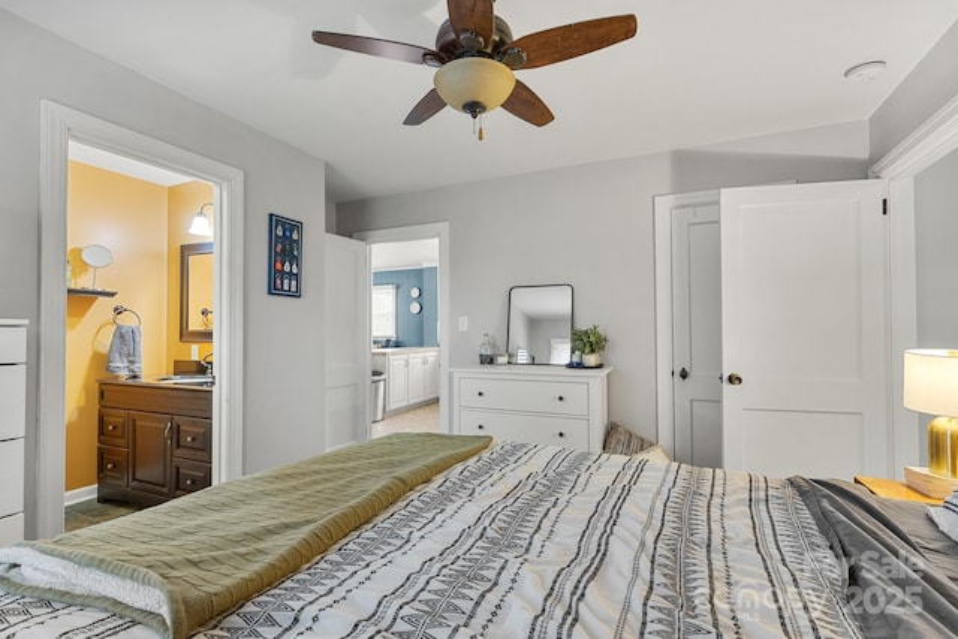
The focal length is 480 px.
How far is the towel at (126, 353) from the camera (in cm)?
349.4
